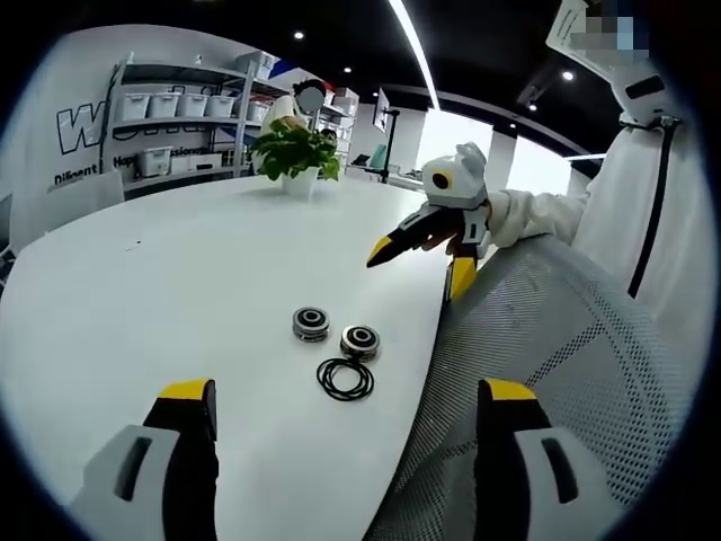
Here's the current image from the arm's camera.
Comparing the surface at (x=450, y=259) and the surface at (x=240, y=169), the smaller distance from the camera belongs to the surface at (x=450, y=259).
The extra depth of the surface at (x=246, y=142) over the surface at (x=276, y=151) is 1774 mm.
Looking through the camera, the surface at (x=309, y=342) is about 253 mm away.
The camera is separated from the surface at (x=211, y=183) by 988 mm.
The estimated depth of the surface at (x=454, y=173) from the camera is 243 mm.
The estimated distance from the surface at (x=450, y=259) to the surface at (x=246, y=142) is 3111 mm.
